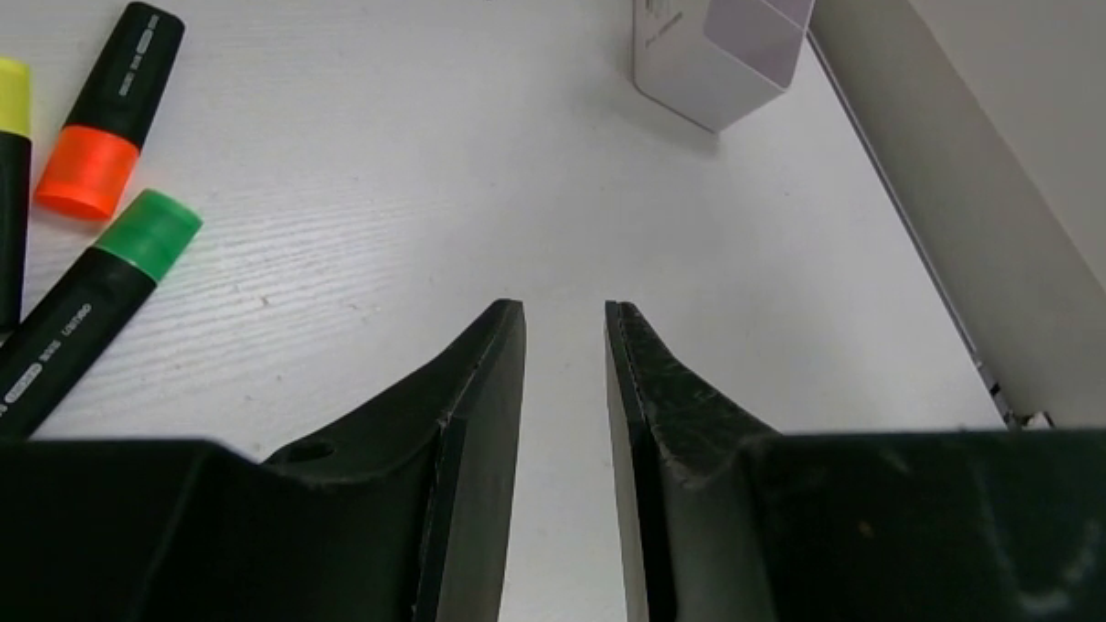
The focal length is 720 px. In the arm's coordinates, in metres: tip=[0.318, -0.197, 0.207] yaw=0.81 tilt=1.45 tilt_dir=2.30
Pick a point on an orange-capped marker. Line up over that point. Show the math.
Orange-capped marker: pixel (106, 125)
Where the gripper would land: (288, 479)
Offset right in the picture ~ -0.101 m
Offset up in the picture ~ 0.119 m
Picture right, in the arm's axes = (cos(yaw), sin(yaw)) = (cos(0.81), sin(0.81)) = (0.689, 0.724)
Picture up, in the arm's axes = (-sin(yaw), cos(yaw)) = (-0.724, 0.689)
Move = offset right * picture right + offset up * picture up = -0.101 * (0.689, 0.724) + 0.119 * (-0.724, 0.689) = (-0.156, 0.009) m
New position = tip + move = (0.318, -0.197) + (-0.156, 0.009) = (0.162, -0.188) m
Distance to move = sqrt((-0.156)**2 + 0.009**2) = 0.156 m
Lined up before the move (within 0.02 m)? 0.156 >= 0.02, so no
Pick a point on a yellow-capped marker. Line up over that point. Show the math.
Yellow-capped marker: pixel (13, 74)
Where the gripper would land: (288, 479)
Offset right in the picture ~ -0.135 m
Offset up in the picture ~ 0.128 m
Picture right, in the arm's axes = (cos(yaw), sin(yaw)) = (cos(0.81), sin(0.81)) = (0.689, 0.724)
Picture up, in the arm's axes = (-sin(yaw), cos(yaw)) = (-0.724, 0.689)
Move = offset right * picture right + offset up * picture up = -0.135 * (0.689, 0.724) + 0.128 * (-0.724, 0.689) = (-0.186, -0.010) m
New position = tip + move = (0.318, -0.197) + (-0.186, -0.010) = (0.132, -0.207) m
Distance to move = sqrt((-0.186)**2 + (-0.010)**2) = 0.186 m
Lined up before the move (within 0.02 m)? 0.186 >= 0.02, so no
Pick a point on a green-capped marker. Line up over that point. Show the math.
Green-capped marker: pixel (116, 275)
Where the gripper would land: (288, 479)
Offset right in the picture ~ -0.081 m
Offset up in the picture ~ 0.060 m
Picture right, in the arm's axes = (cos(yaw), sin(yaw)) = (cos(0.81), sin(0.81)) = (0.689, 0.724)
Picture up, in the arm's axes = (-sin(yaw), cos(yaw)) = (-0.724, 0.689)
Move = offset right * picture right + offset up * picture up = -0.081 * (0.689, 0.724) + 0.060 * (-0.724, 0.689) = (-0.099, -0.017) m
New position = tip + move = (0.318, -0.197) + (-0.099, -0.017) = (0.219, -0.214) m
Distance to move = sqrt((-0.099)**2 + (-0.017)**2) = 0.100 m
Lined up before the move (within 0.02 m)? 0.100 >= 0.02, so no
